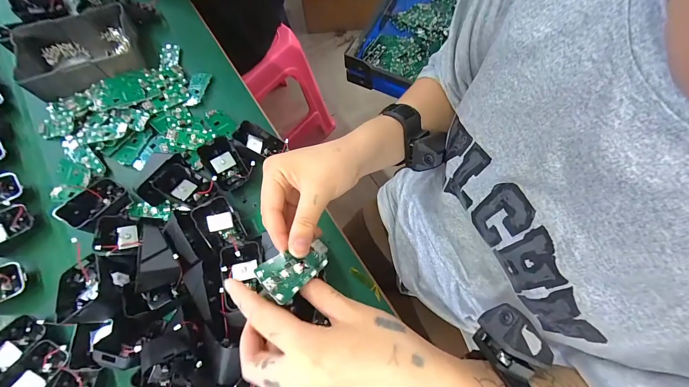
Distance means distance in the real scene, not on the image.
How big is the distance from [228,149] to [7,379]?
0.332 meters

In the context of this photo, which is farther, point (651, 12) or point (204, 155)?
point (204, 155)

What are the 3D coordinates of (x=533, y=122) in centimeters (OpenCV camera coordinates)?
(13.4, -5.0, 21.0)

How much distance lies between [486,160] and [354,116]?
1.087 metres

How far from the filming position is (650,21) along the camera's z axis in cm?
14.5

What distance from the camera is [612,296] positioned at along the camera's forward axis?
0.615ft

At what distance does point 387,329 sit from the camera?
199 millimetres

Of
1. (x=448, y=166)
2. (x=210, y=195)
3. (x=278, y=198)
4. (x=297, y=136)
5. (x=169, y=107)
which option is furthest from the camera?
(x=297, y=136)

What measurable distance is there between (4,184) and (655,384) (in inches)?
28.03

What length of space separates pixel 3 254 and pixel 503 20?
62.1 cm

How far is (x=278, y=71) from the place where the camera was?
34.13 inches

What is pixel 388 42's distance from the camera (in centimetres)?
77.7

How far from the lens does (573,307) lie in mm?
211

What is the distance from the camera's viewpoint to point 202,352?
0.293m

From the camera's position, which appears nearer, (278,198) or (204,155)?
(278,198)

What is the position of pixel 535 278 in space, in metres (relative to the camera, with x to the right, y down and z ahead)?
(0.151, 0.067, 0.234)

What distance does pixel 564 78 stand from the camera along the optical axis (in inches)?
7.28

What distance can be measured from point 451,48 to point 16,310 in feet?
1.986

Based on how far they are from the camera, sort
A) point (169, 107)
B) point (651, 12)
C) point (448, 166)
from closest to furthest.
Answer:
point (651, 12), point (448, 166), point (169, 107)

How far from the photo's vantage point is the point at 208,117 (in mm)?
443

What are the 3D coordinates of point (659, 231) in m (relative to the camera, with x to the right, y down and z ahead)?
(0.166, 0.020, 0.157)

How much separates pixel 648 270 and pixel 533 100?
12.0cm

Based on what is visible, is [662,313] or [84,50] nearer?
[662,313]
